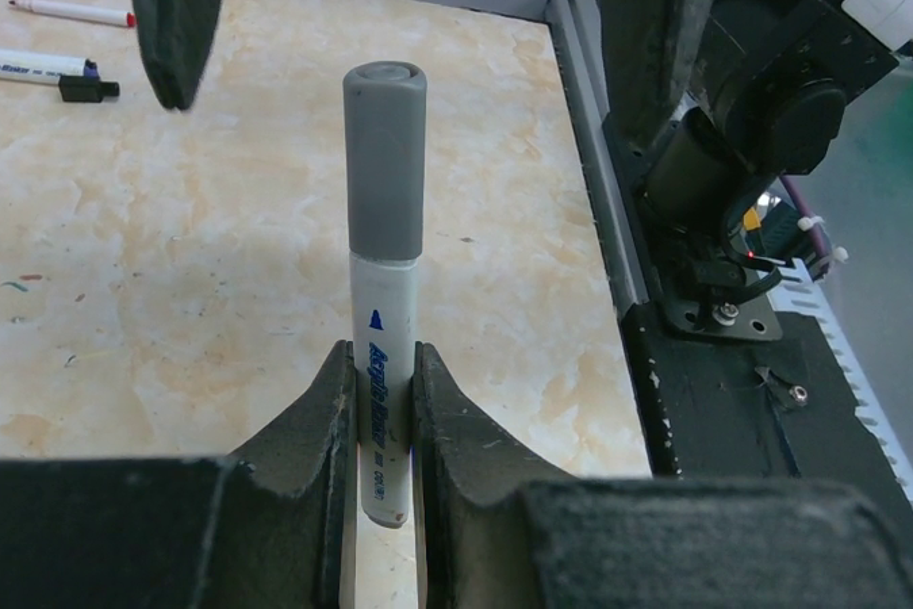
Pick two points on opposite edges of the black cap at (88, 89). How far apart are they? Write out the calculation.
Real span ≈ 3.5 cm
Edge pixels: (60, 89), (119, 89)
Span in pixels = 119 − 60 = 59 px
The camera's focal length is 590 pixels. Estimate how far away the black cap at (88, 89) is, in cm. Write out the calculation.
Distance = focal length × real span ÷ span in pixels = 590 × 3.5 ÷ 59 = 35.0 cm
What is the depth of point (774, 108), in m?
0.27
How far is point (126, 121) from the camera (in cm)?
36.3
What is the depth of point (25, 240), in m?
0.30
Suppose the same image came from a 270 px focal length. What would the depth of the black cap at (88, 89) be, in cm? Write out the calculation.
Distance = focal length × real span ÷ span in pixels = 270 × 3.5 ÷ 59 = 16.0 cm
